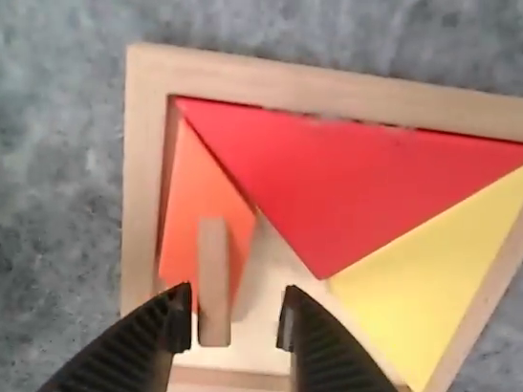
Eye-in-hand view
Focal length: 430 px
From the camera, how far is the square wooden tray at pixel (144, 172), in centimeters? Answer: 11.8
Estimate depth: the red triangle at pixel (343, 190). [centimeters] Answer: 11.7
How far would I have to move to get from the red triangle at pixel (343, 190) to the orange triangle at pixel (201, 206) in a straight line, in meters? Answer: 0.039
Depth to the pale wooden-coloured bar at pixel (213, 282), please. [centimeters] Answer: 12.4
